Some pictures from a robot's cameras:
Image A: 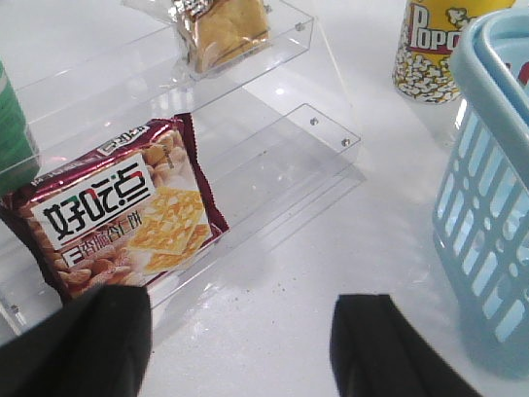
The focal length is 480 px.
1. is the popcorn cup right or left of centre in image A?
right
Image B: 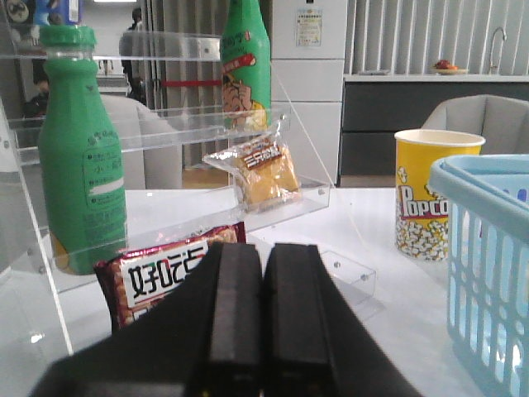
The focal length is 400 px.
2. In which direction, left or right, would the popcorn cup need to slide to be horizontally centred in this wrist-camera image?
left
